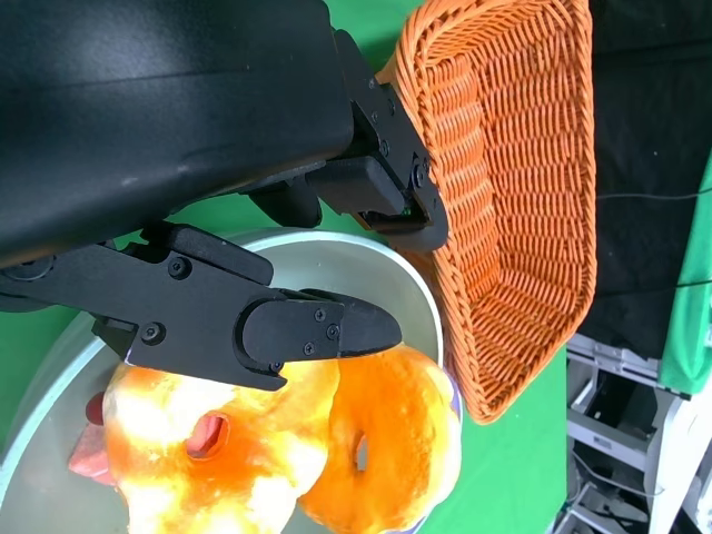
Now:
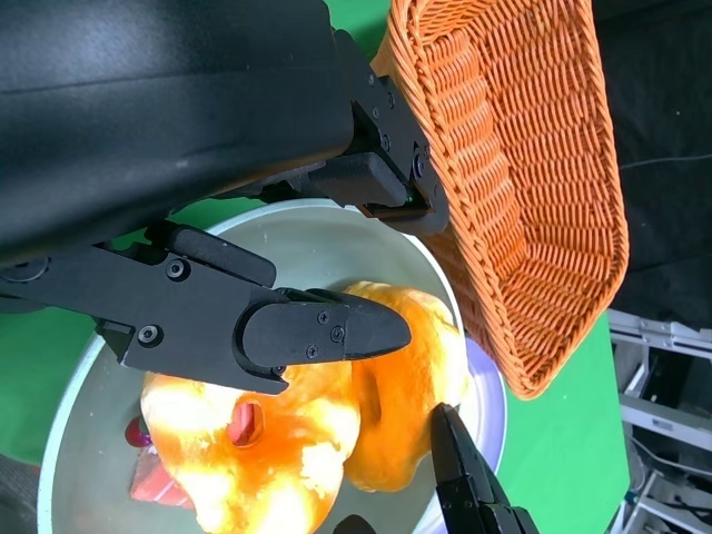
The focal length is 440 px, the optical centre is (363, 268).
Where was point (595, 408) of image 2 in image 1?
[544, 428]
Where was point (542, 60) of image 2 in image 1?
[538, 96]
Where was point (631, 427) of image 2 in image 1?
[573, 442]
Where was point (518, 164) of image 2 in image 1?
[503, 192]
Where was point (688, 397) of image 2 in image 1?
[628, 417]
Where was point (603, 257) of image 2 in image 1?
[570, 291]
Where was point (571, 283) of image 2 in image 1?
[537, 312]
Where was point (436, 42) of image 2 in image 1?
[439, 65]
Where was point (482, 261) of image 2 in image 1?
[457, 293]
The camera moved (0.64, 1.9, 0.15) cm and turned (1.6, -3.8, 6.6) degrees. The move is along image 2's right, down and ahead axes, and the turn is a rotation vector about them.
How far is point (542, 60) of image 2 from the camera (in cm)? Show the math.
In image 1: (538, 96)
Lens distortion: small
Without the rotation = (538, 96) rotated by (-1.6, 3.8, -6.6) degrees = (550, 85)
Shift in y = 85 - 60 = 25 px
Pixels from centre = 85 - 268 = -183 px
Depth = (focal length · move down - pixels from centre · move ahead) / shift = (440 · 1.9 - (-183) · 0.15) / 25 = (836 - (-27.45)) / 25 = 863.45 / 25 = 34.5 cm
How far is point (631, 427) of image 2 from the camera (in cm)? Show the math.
In image 1: (573, 442)
Lens distortion: small
Without the rotation = (573, 442) rotated by (-1.6, 3.8, -6.6) degrees = (633, 435)
Shift in y = 435 - 427 = 8 px, too small to triangulate
Estimated depth ≈ 130.2 cm
